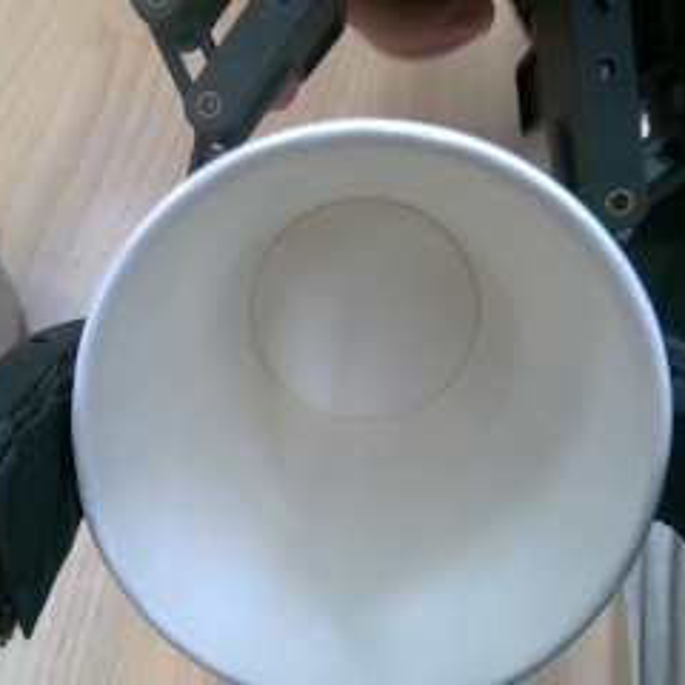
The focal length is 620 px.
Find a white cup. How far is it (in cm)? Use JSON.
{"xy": [375, 381], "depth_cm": 13.8}
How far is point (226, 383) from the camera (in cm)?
11.4
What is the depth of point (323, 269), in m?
0.13
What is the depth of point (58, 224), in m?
0.25
